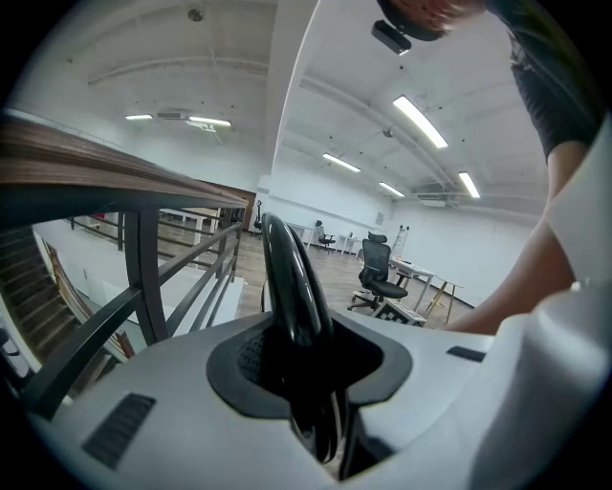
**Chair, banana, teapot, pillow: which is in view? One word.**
Chair

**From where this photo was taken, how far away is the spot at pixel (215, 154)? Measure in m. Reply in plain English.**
4.0 meters.

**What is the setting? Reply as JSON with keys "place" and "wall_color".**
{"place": "indoor office or workshop", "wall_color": "white"}

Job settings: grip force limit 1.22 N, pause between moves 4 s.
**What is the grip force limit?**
1.22 N

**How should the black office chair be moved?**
Push it gently by its backrest, keeping it clear of the nearby table.

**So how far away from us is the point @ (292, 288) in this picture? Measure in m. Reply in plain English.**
The depth is 0.1 meters.

